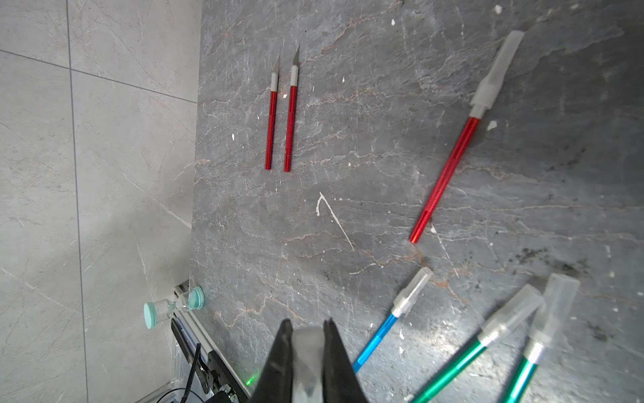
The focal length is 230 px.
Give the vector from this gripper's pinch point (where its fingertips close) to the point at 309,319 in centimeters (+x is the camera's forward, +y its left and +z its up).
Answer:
(17.8, 0.2, -8.2)

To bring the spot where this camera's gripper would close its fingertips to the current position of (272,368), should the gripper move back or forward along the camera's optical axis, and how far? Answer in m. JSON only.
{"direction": "back", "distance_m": 0.028}

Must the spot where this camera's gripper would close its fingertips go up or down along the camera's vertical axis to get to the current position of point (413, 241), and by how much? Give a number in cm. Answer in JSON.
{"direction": "up", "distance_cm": 2.0}

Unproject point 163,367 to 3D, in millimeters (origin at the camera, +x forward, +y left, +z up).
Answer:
(616, 400, -422)

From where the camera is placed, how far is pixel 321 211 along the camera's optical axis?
0.827 ft

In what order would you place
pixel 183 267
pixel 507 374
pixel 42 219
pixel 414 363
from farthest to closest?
pixel 183 267
pixel 42 219
pixel 414 363
pixel 507 374

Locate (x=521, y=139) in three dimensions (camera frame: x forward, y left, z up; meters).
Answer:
(0.143, -0.135, 0.037)

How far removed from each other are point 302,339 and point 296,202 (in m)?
0.20

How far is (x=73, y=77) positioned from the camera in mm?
379

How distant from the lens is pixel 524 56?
0.14 m

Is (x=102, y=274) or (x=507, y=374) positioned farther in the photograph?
(x=102, y=274)

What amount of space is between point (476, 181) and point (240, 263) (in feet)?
1.09

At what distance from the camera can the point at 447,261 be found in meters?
0.17

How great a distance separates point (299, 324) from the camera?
0.28 meters

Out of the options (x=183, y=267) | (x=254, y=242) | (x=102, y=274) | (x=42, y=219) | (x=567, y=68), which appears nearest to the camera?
(x=567, y=68)

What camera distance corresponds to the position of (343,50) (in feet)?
0.73

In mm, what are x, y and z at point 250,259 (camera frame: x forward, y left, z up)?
(351, 92, -84)

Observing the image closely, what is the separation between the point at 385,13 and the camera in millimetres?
194

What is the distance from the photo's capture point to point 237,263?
377 mm

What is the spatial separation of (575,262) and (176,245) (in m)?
0.66

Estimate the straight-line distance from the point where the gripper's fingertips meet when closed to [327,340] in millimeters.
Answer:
17

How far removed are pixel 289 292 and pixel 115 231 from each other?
0.42 meters

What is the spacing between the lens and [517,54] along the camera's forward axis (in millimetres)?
142

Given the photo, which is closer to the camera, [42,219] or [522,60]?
[522,60]

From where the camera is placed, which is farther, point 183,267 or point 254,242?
point 183,267

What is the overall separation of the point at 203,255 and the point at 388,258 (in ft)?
1.29

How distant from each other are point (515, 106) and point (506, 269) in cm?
9.9
